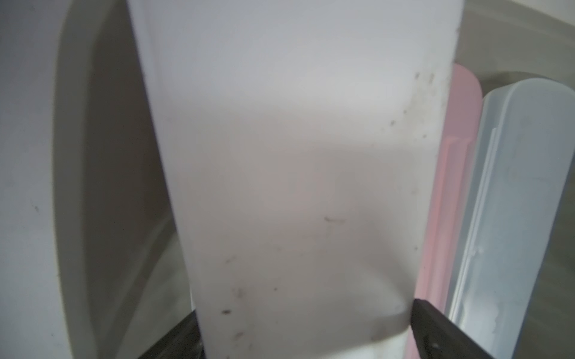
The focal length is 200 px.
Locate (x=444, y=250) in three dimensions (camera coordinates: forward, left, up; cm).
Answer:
(15.0, -11.2, -4.7)

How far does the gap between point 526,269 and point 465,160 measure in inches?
4.50

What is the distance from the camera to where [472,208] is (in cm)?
14.5

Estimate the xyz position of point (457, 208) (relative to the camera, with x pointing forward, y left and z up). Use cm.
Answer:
(14.6, -11.8, -1.7)

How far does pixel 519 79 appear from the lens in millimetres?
137

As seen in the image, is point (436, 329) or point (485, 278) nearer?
point (436, 329)

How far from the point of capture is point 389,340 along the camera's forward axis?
78mm

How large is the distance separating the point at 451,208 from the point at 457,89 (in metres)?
0.07

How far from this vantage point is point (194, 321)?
0.07 m

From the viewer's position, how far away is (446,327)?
7.0cm

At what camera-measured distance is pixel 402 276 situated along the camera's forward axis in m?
0.07

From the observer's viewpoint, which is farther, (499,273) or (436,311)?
(499,273)

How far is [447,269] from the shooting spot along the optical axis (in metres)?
0.15

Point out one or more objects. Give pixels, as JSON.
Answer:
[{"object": "white pencil case", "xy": [296, 156]}]

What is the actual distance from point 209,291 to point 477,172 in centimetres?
18.0

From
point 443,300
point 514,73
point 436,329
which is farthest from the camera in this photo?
point 443,300

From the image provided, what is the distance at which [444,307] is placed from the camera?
0.519 ft

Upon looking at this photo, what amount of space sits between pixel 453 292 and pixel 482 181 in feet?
0.27
